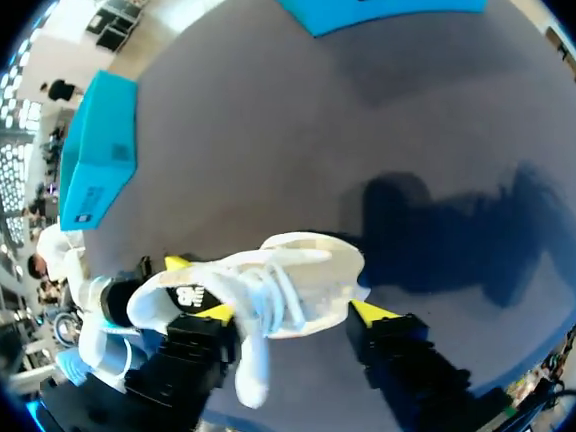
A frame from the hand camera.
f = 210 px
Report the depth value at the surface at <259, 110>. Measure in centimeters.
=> 24.7 cm.
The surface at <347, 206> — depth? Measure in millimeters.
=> I'd estimate 213 mm.
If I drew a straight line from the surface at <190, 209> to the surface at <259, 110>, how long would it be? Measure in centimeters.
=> They're about 17.1 cm apart.
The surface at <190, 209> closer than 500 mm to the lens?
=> yes
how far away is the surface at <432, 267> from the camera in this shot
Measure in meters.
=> It's 0.181 m away.
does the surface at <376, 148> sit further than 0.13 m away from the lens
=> yes
